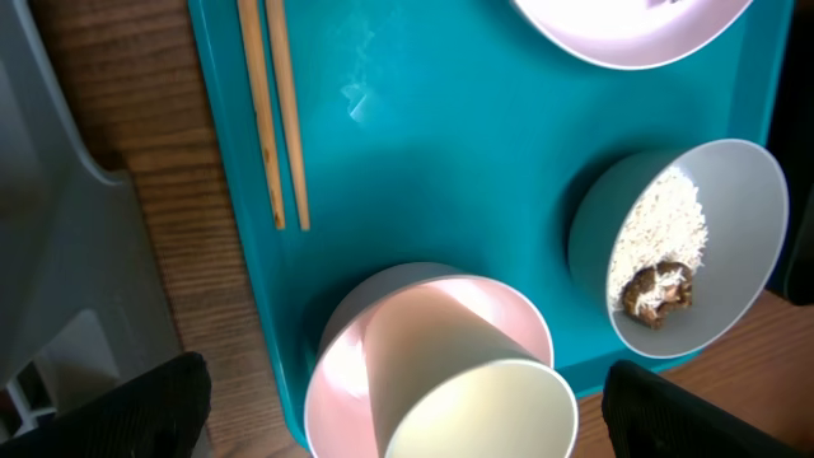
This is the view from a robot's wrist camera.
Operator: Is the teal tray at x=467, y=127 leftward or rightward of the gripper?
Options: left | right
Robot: right
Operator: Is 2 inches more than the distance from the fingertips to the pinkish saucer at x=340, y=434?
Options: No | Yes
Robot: No
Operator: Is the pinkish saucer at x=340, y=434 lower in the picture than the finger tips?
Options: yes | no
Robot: yes
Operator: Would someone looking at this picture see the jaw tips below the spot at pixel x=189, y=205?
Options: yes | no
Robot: yes
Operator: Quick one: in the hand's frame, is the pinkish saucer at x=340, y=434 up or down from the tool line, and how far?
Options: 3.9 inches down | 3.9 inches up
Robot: 3.9 inches down
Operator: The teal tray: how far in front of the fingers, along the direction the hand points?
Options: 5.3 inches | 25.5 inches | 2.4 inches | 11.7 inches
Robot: 5.3 inches
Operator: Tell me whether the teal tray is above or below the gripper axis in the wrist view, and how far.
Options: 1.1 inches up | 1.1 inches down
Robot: 1.1 inches up
